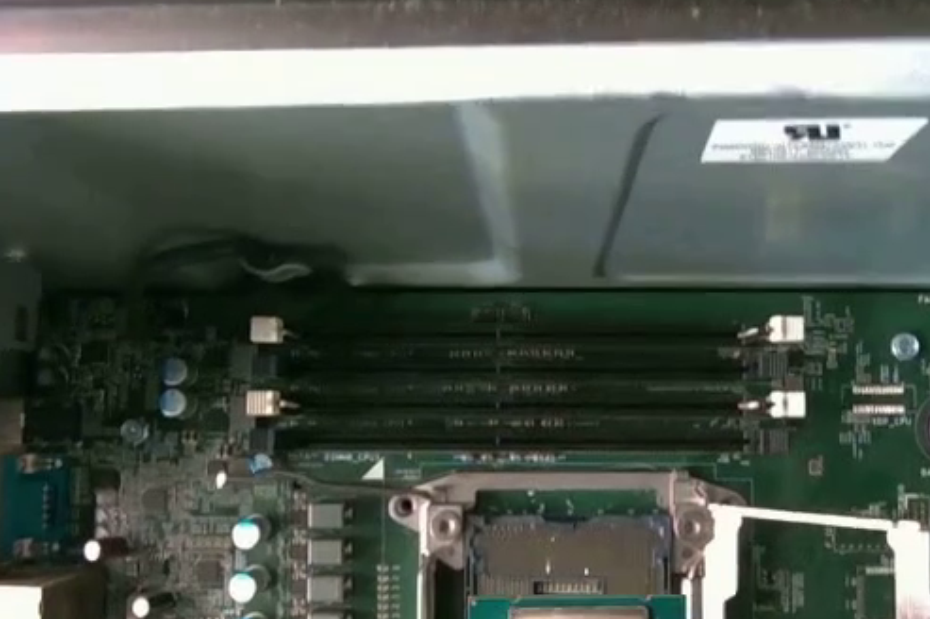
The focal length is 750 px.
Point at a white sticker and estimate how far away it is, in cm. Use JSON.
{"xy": [866, 138], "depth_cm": 11.2}
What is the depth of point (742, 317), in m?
0.217
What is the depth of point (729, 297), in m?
0.218
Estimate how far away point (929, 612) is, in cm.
16.1
